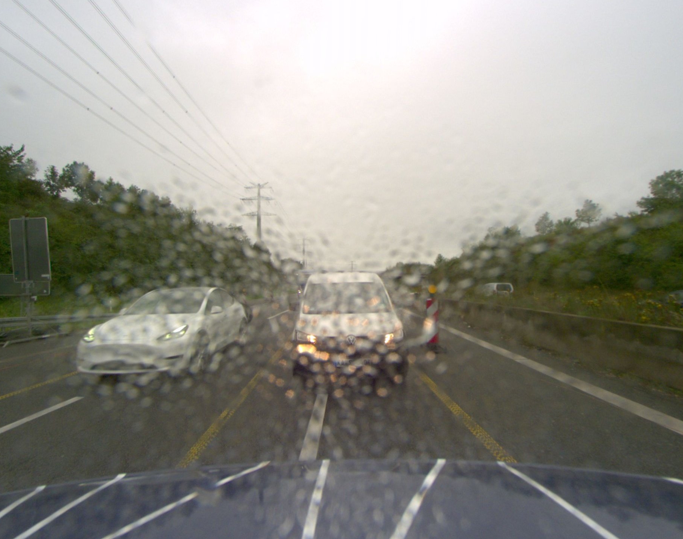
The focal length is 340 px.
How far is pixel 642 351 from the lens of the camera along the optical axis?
524 cm

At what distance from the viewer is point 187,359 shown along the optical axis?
5.35 meters

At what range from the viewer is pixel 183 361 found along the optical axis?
17.4 feet

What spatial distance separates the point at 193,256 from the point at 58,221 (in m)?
18.7

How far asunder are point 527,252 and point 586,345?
6527cm

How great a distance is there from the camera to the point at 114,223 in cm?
3948

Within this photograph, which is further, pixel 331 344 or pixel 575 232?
pixel 575 232

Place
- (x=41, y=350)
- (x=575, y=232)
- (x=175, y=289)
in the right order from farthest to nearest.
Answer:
(x=575, y=232)
(x=175, y=289)
(x=41, y=350)

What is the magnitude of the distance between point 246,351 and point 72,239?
27732mm

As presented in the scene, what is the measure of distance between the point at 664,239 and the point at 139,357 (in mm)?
59401

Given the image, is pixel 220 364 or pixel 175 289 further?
pixel 175 289

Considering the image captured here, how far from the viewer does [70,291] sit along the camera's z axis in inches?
1064

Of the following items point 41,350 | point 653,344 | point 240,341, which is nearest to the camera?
point 653,344

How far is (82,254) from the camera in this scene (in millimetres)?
28509

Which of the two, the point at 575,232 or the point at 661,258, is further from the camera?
the point at 575,232

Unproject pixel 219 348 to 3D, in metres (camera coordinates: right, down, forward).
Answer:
(-2.58, 1.66, 6.91)

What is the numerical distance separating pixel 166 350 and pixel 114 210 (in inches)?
1990

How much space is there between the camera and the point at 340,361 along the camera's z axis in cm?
455

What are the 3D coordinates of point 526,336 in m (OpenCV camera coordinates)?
(4.46, 1.67, 8.45)

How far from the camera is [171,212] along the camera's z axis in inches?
2384

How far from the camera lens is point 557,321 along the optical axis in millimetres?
7402

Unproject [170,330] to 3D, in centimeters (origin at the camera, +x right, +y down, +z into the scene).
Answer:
(-300, 106, 573)

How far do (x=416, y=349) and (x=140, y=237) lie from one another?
41.5 metres
